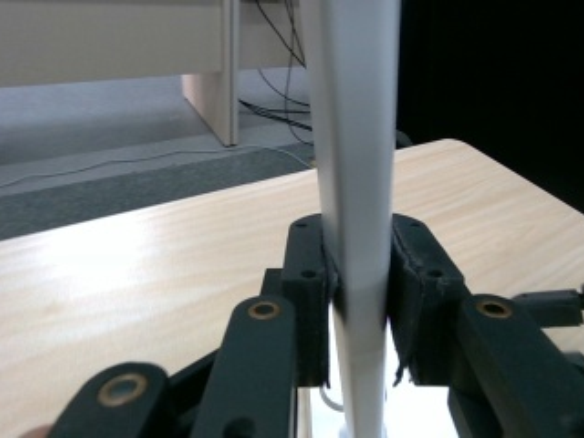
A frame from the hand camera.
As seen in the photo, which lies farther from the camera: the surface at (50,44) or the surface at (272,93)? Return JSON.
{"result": "surface at (272,93)"}
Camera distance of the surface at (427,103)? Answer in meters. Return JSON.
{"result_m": 1.35}
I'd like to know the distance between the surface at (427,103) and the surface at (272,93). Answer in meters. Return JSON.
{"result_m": 1.05}
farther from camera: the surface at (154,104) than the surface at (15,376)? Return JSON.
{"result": true}
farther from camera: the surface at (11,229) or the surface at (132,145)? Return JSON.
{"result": "surface at (132,145)"}
